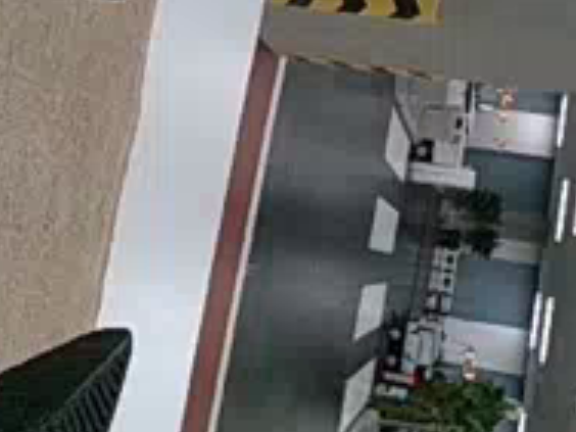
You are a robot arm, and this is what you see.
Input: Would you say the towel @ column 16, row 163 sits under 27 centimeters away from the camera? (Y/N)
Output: N
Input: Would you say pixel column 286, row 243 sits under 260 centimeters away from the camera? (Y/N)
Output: N
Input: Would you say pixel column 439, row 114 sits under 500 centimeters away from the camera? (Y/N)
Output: N
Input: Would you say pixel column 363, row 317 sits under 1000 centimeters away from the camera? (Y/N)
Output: Y
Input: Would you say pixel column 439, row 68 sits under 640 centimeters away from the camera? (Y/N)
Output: Y
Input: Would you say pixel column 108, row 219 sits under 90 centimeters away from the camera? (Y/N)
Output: Y
